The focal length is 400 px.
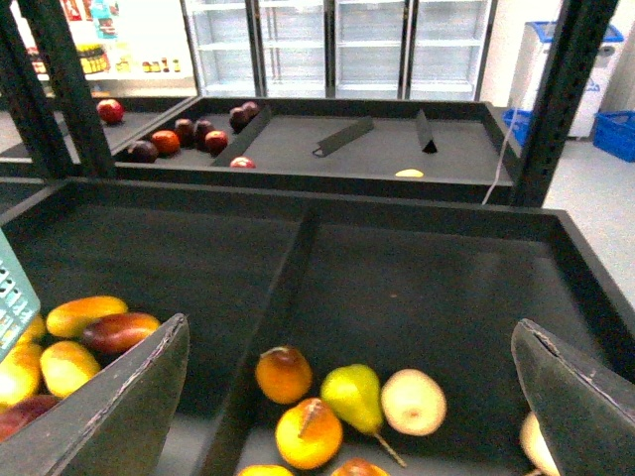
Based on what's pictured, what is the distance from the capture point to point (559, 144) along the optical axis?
0.786m

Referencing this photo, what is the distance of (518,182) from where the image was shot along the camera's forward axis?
86.4 cm

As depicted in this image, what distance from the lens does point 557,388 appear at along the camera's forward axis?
0.272 feet

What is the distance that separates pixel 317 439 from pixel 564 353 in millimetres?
429

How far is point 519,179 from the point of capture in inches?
33.83

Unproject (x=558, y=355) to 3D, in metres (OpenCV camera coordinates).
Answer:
(0.051, 0.024, 0.083)

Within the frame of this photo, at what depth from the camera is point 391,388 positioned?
515 millimetres

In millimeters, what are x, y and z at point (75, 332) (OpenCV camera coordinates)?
(-387, 144, 627)

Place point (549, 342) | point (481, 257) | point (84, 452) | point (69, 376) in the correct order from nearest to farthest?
point (84, 452) → point (549, 342) → point (69, 376) → point (481, 257)

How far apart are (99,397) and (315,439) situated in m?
0.438

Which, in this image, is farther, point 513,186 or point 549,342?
point 513,186

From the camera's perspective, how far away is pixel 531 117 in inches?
31.28

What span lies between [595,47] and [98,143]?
1.108 meters

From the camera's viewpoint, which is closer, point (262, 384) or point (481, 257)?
point (262, 384)

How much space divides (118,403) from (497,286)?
785 millimetres

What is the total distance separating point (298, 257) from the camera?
0.776 m

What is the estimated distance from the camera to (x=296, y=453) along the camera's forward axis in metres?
0.449

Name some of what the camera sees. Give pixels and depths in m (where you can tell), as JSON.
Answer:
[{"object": "higher shelf", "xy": [347, 139]}, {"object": "yellow-orange mango", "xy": [84, 313], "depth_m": 0.637}]
